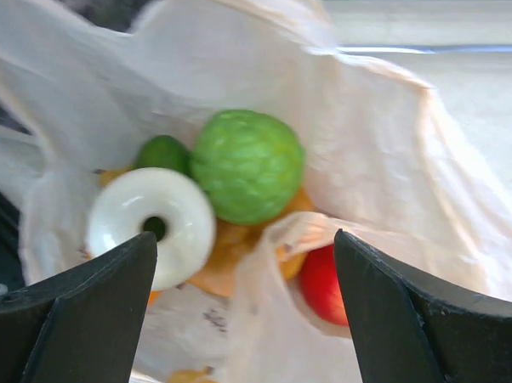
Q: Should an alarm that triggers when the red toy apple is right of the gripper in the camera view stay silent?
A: no
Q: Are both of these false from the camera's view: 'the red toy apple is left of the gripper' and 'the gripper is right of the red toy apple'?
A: yes
